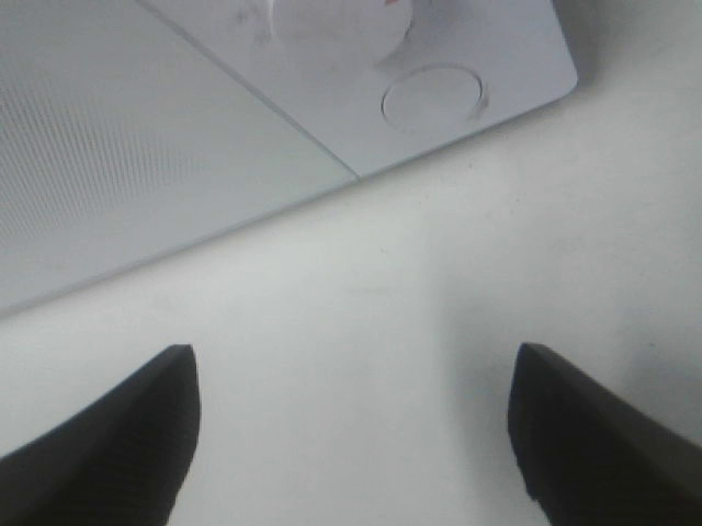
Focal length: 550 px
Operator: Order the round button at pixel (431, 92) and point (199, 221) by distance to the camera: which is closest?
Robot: the round button at pixel (431, 92)
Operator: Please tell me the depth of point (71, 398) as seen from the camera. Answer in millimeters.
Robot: 322 mm
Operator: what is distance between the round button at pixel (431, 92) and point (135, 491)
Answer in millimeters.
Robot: 145 mm
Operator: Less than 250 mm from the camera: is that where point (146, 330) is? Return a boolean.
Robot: false
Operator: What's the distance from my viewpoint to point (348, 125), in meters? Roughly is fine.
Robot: 0.19 m
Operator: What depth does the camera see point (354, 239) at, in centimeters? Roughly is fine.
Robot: 26 cm
